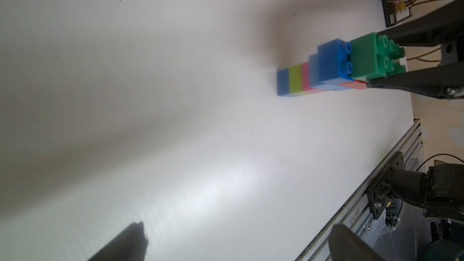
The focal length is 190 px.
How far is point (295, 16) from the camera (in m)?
0.28
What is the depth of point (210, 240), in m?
0.20
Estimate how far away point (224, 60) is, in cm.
21.1
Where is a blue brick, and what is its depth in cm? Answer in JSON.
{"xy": [334, 51], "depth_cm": 17.4}
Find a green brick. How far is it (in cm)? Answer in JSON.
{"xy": [375, 54], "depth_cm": 15.6}
